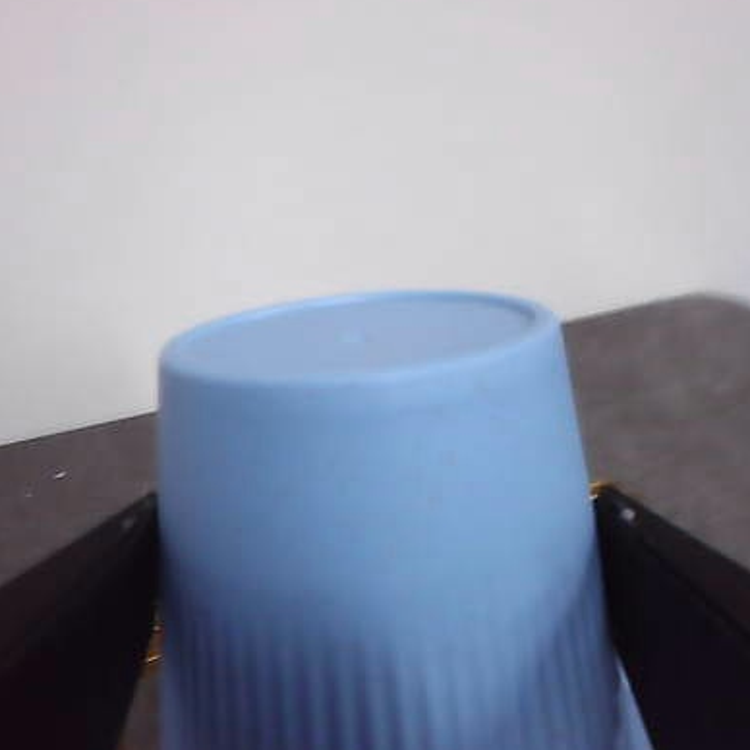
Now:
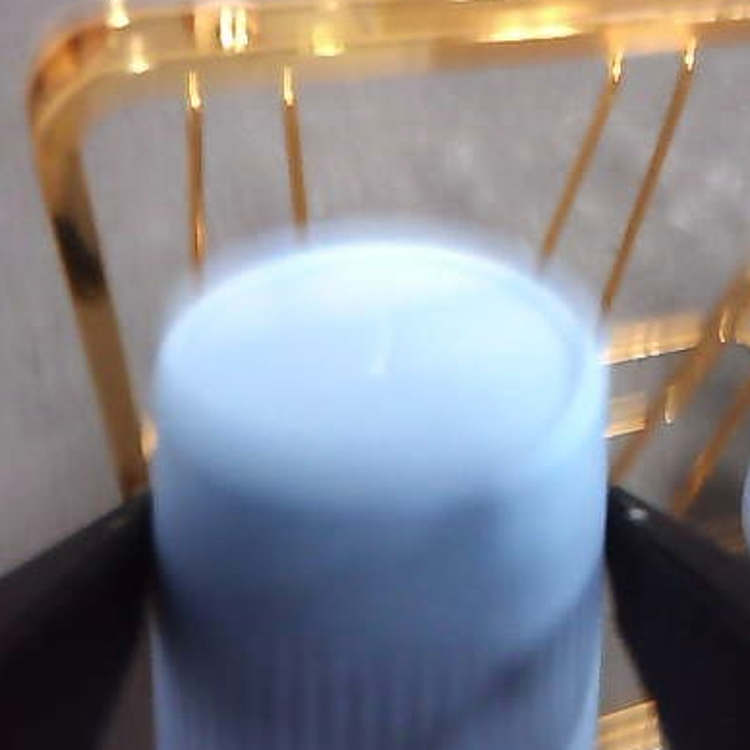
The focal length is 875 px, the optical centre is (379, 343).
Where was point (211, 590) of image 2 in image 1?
moved
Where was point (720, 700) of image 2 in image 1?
on the gripper
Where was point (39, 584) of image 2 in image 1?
on the gripper
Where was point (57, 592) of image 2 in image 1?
on the gripper
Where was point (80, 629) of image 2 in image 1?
on the gripper
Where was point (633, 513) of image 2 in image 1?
on the gripper
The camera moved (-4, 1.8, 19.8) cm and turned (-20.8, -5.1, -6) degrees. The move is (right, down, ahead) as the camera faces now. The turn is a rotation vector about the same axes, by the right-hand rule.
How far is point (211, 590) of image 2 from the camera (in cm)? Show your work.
In image 1: it moved, so can't triangulate
Depth ≈ 9.9 cm
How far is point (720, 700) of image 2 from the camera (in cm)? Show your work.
In image 1: it moves with the camera, so can't triangulate
Depth ≈ 9.8 cm
